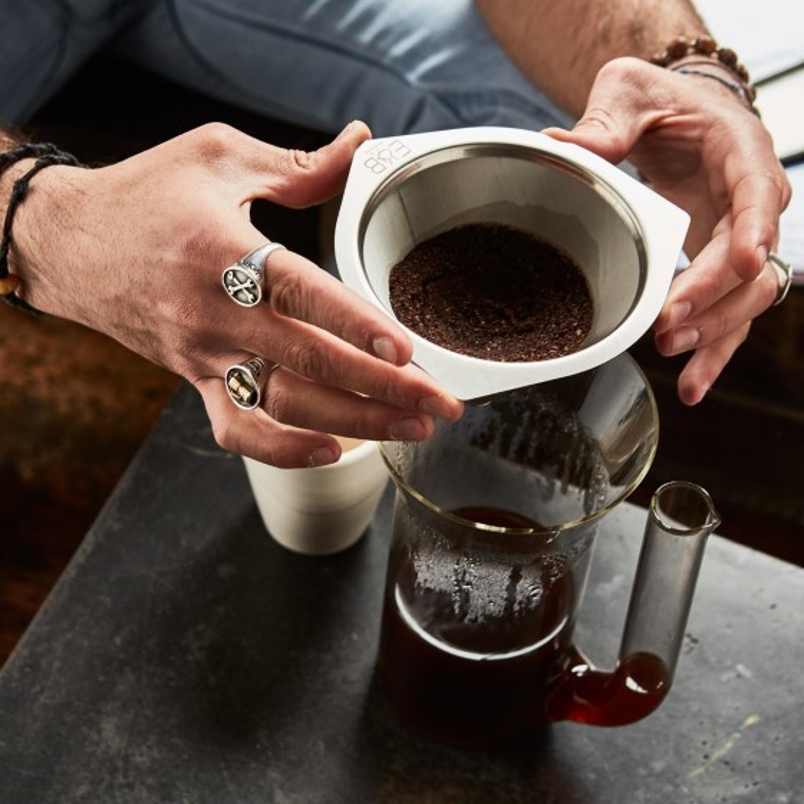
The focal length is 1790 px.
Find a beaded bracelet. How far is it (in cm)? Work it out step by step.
Location: (705, 61)
Endpoints: (668, 45), (755, 89)
Size in the image = sqrt((755 - 668)^2 + (89 - 45)^2) = 97 px
Real size: about 4.9 cm
Distance = focal length * real size / size in the image = 1790 * 4.9 / 97 = 90.4 cm
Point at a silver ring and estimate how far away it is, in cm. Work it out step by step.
Location: (249, 276)
Endpoints: (234, 300), (269, 243)
Size in the image = sqrt((269 - 234)^2 + (300 - 243)^2) = 67 px
Real size: about 2.5 cm
Distance = focal length * real size / size in the image = 1790 * 2.5 / 67 = 66.8 cm
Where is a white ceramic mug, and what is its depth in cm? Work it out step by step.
Location: (320, 498)
Endpoints: (262, 516), (386, 480)
Size in the image = sqrt((386 - 262)^2 + (516 - 480)^2) = 129 px
Real size: about 6.0 cm
Distance = focal length * real size / size in the image = 1790 * 6.0 / 129 = 83.3 cm
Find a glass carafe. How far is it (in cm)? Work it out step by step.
Location: (526, 562)
Endpoints: (471, 742), (586, 372)
Size in the image = sqrt((586 - 471)^2 + (742 - 372)^2) = 387 px
Real size: about 16.2 cm
Distance = focal length * real size / size in the image = 1790 * 16.2 / 387 = 74.9 cm
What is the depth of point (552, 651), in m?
0.748
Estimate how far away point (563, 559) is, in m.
0.717
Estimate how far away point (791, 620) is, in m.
0.838
